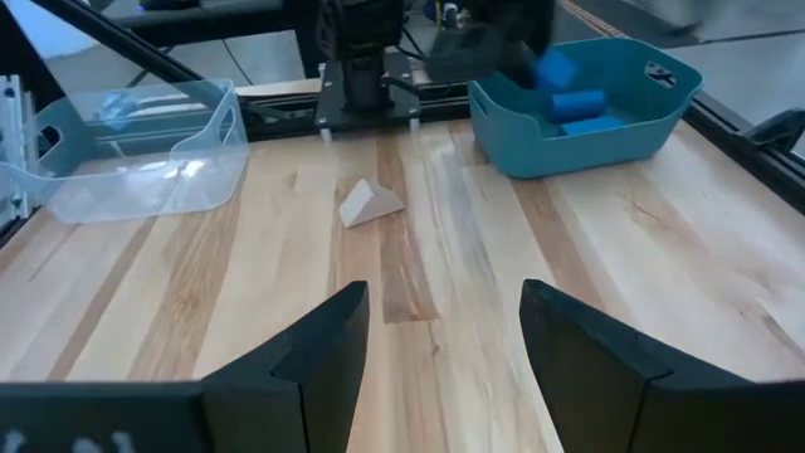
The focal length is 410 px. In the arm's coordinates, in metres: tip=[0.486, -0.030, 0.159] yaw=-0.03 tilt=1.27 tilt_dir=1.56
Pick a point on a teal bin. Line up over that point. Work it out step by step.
Teal bin: at (649, 82)
Spot straight below the gripper: below the picture
Error right in the picture ≈ 0.244 m
Error up in the picture ≈ 0.365 m
Picture right, in the arm's axes = (cos(yaw), sin(yaw)) = (cos(-0.03), sin(-0.03)) = (1.000, -0.030)
Picture up, in the arm's axes = (-sin(yaw), cos(yaw)) = (0.030, 1.000)
Move = error right · picture right + error up · picture up = 0.244 · (1.000, -0.030) + 0.365 · (0.030, 1.000) = (0.255, 0.358) m
Target = tip + move = (0.486, -0.030) + (0.255, 0.358) = (0.741, 0.328) m
Distance to move = √(0.255² + 0.358²) = 0.440 m
Lined up before the move (within 0.02 m)? 0.440 ≥ 0.02, so no
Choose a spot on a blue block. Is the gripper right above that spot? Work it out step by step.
Blue block: at (580, 106)
Spot straight below the gripper: below the picture
Error right in the picture ≈ 0.181 m
Error up in the picture ≈ 0.384 m
Picture right, in the arm's axes = (cos(yaw), sin(yaw)) = (cos(-0.03), sin(-0.03)) = (1.000, -0.030)
Picture up, in the arm's axes = (-sin(yaw), cos(yaw)) = (0.030, 1.000)
Move = error right · picture right + error up · picture up = 0.181 · (1.000, -0.030) + 0.384 · (0.030, 1.000) = (0.193, 0.379) m
Target = tip + move = (0.486, -0.030) + (0.193, 0.379) = (0.679, 0.349) m
Distance to move = √(0.193² + 0.379²) = 0.425 m
Lined up (within 0.02 m)? 0.425 ≥ 0.02, so no
